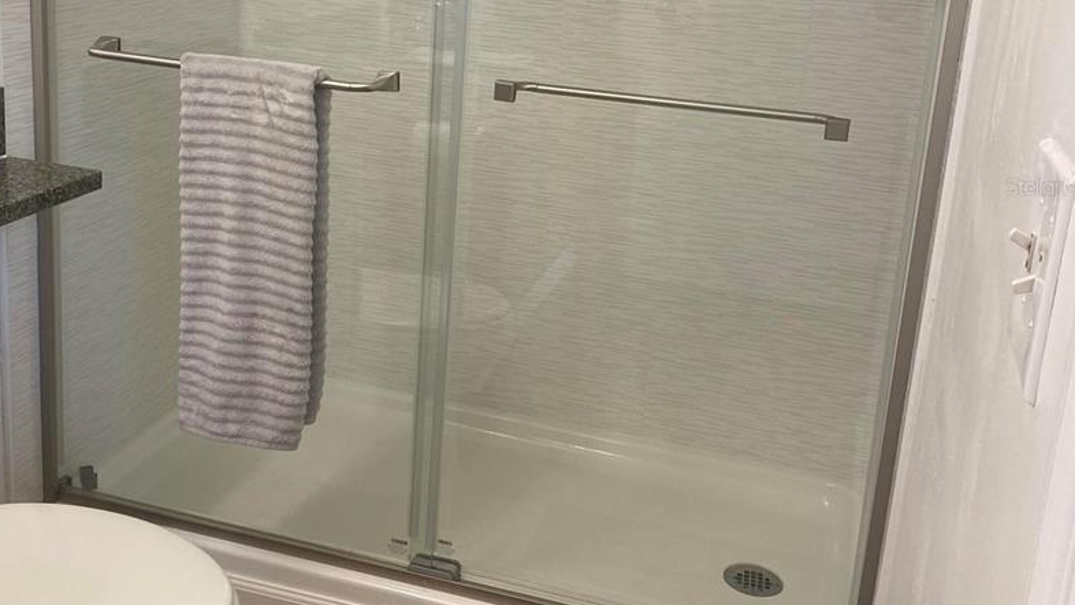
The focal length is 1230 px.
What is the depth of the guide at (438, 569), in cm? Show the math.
Edge pixels: (409, 560), (462, 572)
Real span ≈ 9.5 cm
Apparent span = √((462 − 409)² + (572 − 560)²) = 54 px
Distance = focal length × real span / apparent span = 1230 × 9.5 / 54 = 216.4 cm
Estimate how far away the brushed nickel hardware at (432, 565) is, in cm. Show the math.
Edge pixels: (410, 559), (461, 572)
Real span ≈ 9.4 cm
Apparent span = √((461 − 410)² + (572 − 559)²) = 53 px
Distance = focal length × real span / apparent span = 1230 × 9.4 / 53 = 218.2 cm
